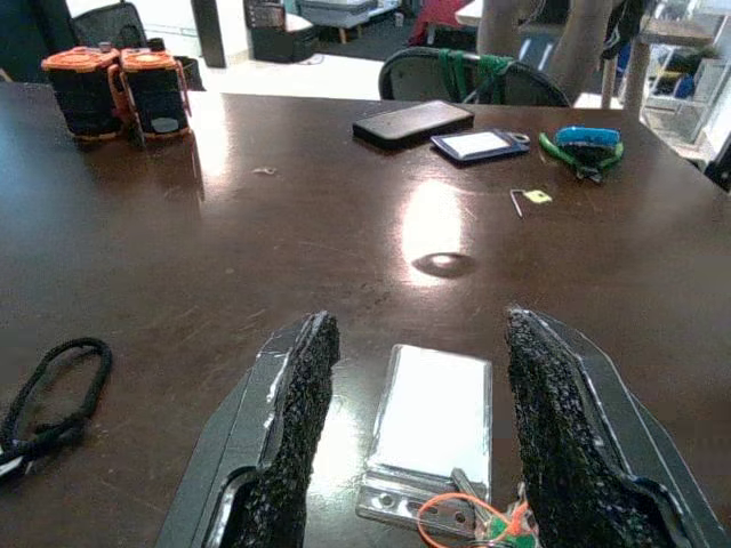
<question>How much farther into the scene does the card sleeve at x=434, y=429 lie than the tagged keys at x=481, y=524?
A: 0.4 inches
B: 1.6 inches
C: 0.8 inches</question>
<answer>B</answer>
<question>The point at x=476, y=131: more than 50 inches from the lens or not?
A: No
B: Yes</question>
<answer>A</answer>
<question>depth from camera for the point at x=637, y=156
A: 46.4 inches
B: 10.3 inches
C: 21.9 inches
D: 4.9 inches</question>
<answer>C</answer>
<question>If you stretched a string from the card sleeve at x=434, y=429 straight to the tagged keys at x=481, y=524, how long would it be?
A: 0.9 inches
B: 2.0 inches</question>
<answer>B</answer>
